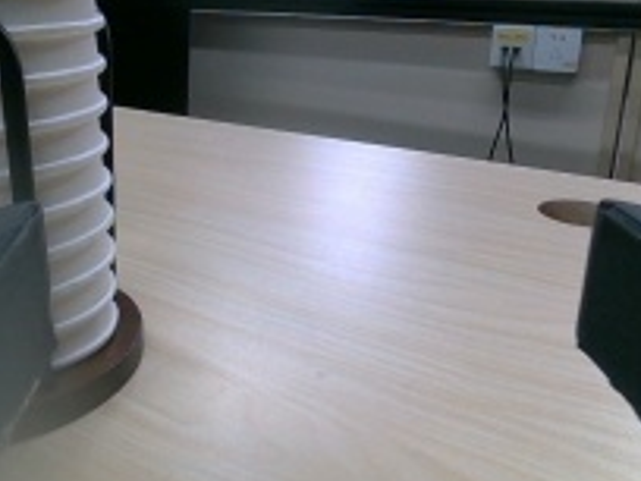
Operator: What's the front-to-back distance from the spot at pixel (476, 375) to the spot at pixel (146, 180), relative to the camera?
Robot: The extra depth of the spot at pixel (146, 180) over the spot at pixel (476, 375) is 20.6 centimetres.
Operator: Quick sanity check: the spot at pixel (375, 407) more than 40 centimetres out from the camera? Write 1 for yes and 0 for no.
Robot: 0
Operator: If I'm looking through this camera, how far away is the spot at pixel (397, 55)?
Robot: The spot at pixel (397, 55) has a depth from the camera of 155.2 centimetres.
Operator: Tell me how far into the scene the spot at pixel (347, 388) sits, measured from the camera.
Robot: The camera is separated from the spot at pixel (347, 388) by 24.1 centimetres.
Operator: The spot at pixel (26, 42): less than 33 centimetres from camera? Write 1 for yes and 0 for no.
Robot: 1
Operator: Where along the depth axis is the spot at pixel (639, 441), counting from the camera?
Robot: Seen from the camera, the spot at pixel (639, 441) lies at a depth of 22.1 centimetres.
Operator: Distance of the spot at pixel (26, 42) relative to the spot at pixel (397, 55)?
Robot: The vector from the spot at pixel (397, 55) to the spot at pixel (26, 42) has a length of 144.1 centimetres.
